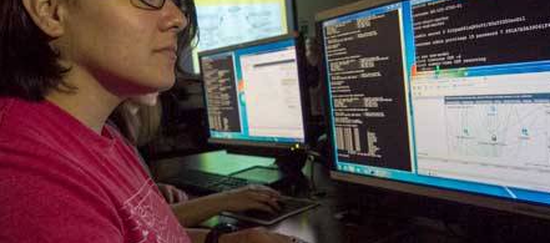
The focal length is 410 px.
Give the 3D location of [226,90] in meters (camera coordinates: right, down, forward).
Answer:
(-0.18, -0.11, 1.47)

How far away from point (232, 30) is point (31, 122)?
17.3ft

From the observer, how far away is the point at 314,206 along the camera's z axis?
106 centimetres

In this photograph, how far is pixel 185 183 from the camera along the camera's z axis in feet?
4.53

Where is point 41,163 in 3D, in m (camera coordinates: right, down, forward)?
(-0.24, 0.04, 0.42)

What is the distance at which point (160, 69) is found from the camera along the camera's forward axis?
0.63 meters

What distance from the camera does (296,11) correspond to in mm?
6007

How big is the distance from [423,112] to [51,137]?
584 mm

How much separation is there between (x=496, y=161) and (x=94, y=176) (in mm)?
584

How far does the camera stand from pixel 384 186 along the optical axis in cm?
84

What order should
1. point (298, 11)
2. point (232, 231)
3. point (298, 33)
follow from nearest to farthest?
point (232, 231)
point (298, 33)
point (298, 11)

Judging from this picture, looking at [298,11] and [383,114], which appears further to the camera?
[298,11]

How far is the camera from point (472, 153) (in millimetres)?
685

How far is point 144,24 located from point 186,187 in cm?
86

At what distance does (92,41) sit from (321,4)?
5.94 m

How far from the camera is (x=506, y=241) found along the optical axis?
2.36 feet

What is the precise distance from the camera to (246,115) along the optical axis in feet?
4.59

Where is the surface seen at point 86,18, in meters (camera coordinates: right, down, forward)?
(-0.27, -0.15, 0.57)

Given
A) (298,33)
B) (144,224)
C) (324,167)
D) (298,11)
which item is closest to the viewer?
(144,224)

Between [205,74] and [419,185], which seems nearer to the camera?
[419,185]

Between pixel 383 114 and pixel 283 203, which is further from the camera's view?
pixel 283 203

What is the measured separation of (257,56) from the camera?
4.21 ft

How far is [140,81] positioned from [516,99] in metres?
0.55
